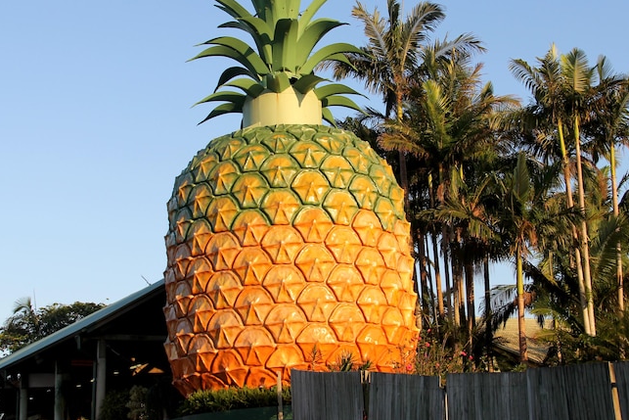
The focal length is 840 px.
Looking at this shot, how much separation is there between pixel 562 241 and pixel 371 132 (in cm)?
859

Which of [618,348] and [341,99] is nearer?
[618,348]

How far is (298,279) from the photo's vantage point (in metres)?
19.0

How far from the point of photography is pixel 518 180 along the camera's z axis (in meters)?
26.5

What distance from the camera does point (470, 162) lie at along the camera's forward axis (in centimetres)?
3116

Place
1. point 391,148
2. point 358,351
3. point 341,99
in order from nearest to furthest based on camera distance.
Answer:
point 358,351, point 341,99, point 391,148

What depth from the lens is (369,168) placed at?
20830 millimetres

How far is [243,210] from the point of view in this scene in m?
19.6

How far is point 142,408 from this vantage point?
24.2 metres

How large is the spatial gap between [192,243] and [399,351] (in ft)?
18.3

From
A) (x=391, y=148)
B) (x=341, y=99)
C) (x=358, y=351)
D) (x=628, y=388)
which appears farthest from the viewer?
(x=391, y=148)

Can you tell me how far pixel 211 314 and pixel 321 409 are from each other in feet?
17.2

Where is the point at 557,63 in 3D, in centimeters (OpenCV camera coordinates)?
(838, -507, 2912)

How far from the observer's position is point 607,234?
28008mm

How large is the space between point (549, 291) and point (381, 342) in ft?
41.5

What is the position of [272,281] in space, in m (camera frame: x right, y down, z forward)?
(-0.95, 1.61, 19.01)

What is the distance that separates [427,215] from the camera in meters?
28.9

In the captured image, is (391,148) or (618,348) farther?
(391,148)

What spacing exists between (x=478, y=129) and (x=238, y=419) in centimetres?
1556

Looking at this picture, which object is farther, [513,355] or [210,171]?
[513,355]

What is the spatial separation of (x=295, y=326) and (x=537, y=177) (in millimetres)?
12250

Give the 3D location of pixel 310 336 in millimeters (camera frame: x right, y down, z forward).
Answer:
(-88, 2816, 18820)

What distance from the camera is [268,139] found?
20.6 meters
